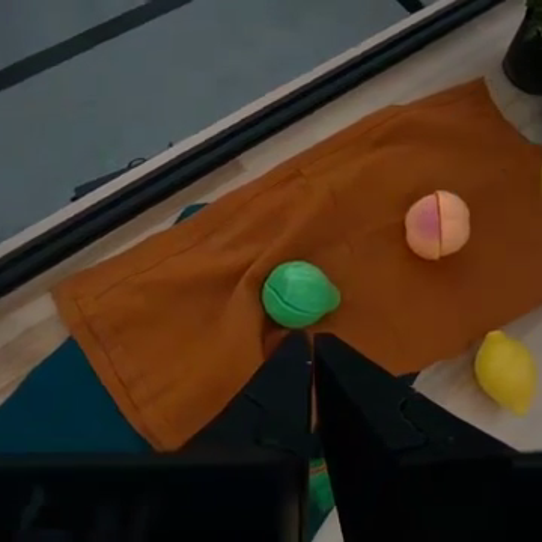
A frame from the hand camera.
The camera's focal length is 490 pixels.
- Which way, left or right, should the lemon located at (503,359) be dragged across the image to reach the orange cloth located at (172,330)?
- left
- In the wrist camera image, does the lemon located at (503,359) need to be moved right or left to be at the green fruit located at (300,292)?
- left
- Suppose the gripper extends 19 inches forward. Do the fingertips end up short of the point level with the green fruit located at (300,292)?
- nope
